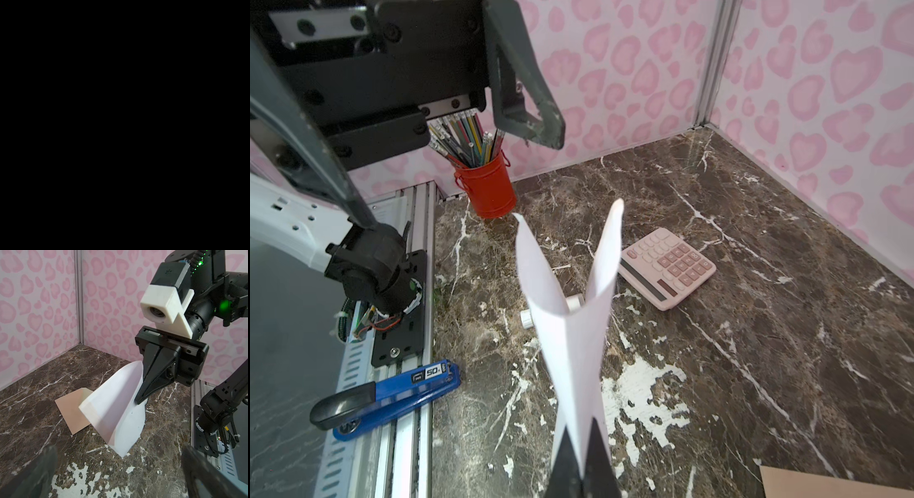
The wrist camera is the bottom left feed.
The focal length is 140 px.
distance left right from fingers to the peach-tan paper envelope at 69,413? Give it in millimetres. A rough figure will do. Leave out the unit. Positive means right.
-169
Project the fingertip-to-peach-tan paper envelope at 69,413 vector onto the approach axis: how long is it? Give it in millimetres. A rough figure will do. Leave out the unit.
322
